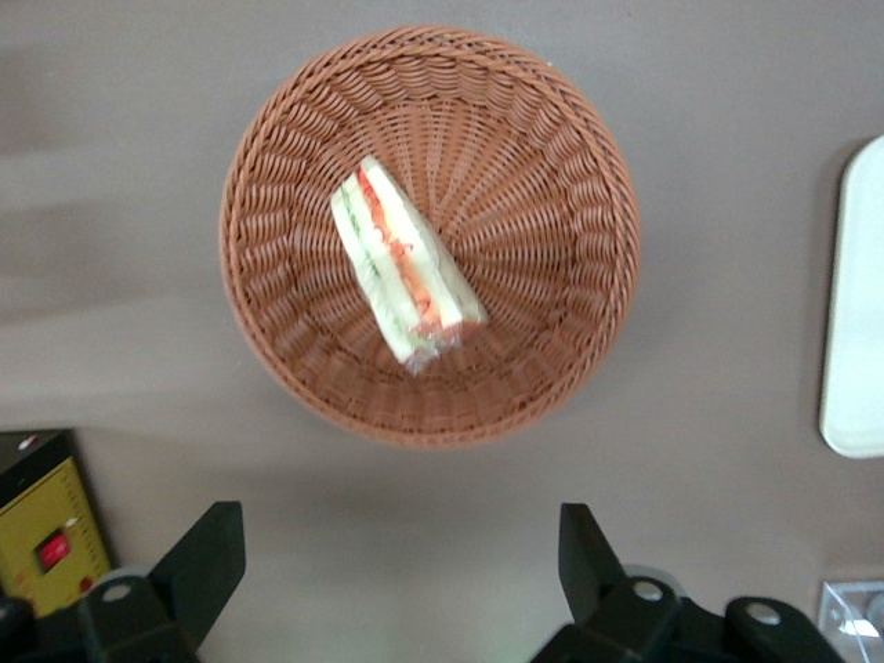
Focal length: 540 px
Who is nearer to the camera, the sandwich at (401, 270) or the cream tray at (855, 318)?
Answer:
The sandwich
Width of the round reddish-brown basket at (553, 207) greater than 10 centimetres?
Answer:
Yes
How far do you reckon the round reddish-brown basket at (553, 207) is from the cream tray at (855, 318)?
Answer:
26.6 centimetres
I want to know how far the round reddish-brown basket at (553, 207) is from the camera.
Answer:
39.7 centimetres
